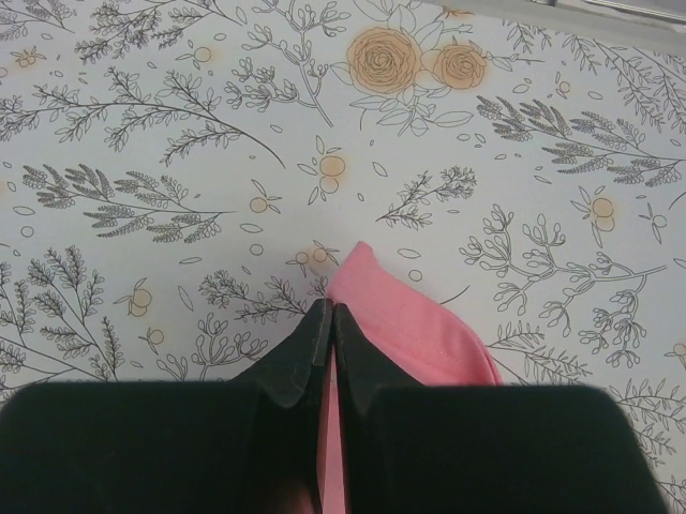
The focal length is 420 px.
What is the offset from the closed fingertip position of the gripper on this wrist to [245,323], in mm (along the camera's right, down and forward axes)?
(-41, 12, 54)

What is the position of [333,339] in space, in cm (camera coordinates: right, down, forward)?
(0.0, 2.2, 11.6)

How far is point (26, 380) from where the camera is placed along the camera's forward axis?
200 mm

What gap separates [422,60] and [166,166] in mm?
146

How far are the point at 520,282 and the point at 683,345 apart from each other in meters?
0.083

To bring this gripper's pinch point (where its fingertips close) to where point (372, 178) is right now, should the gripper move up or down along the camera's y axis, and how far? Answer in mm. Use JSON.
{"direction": "up", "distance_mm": 60}

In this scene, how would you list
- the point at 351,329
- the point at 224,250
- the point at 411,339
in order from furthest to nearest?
1. the point at 224,250
2. the point at 411,339
3. the point at 351,329

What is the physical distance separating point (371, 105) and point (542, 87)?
0.092m

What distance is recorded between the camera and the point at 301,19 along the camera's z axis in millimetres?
227

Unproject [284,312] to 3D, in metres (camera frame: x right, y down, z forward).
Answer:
(-0.024, 0.025, 0.204)

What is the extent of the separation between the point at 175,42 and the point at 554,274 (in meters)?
0.233

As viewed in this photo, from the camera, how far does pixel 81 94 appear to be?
22.1 cm

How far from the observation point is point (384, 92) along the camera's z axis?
22.1 cm

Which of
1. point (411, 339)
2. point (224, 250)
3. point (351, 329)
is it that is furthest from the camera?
point (224, 250)

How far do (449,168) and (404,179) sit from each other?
0.078ft

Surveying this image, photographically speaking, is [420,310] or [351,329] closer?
[351,329]

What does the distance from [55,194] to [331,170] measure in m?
0.142

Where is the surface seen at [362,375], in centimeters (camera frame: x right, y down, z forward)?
(0.5, 2.2, 8.1)

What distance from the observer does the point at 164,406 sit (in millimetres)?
32

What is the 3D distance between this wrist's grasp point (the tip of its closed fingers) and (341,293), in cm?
5.1

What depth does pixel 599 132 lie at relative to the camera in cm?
21.7

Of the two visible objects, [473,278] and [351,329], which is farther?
[473,278]

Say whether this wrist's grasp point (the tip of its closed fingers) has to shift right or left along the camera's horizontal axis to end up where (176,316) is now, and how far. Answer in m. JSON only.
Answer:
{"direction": "left", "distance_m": 0.076}

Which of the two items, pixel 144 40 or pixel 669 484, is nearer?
pixel 669 484

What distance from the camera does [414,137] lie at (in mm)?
217

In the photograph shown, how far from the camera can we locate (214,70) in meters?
0.223

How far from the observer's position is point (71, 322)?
204mm
